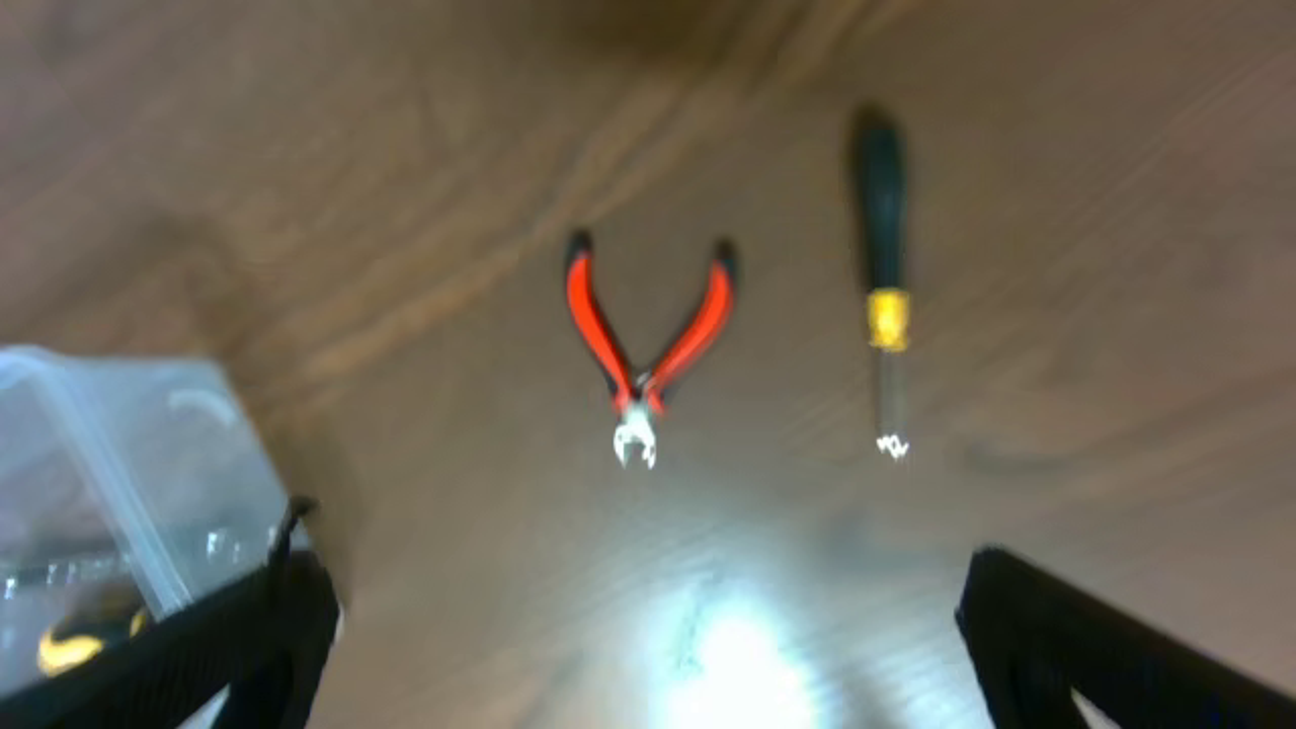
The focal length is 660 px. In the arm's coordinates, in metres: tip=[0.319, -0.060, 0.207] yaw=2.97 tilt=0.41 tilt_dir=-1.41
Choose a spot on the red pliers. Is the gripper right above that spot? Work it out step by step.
Red pliers: pixel (640, 387)
Spot straight below the gripper: (711, 415)
Offset right in the picture ≈ -0.034 m
Offset up in the picture ≈ 0.012 m
Picture right, in the arm's axes = (cos(yaw), sin(yaw)) = (cos(2.97), sin(2.97)) = (-0.985, 0.171)
Picture up, in the arm's axes = (-sin(yaw), cos(yaw)) = (-0.171, -0.985)
Move = offset right · picture right + offset up · picture up = -0.034 · (-0.985, 0.171) + 0.012 · (-0.171, -0.985) = (0.031, -0.018) m
Goal = tip + move = (0.319, -0.060) + (0.031, -0.018) = (0.350, -0.078) m
Length of the move = √(0.031² + (-0.018)²) = 0.036 m
Lined up (within 0.02 m)? 0.036 ≥ 0.02, so no
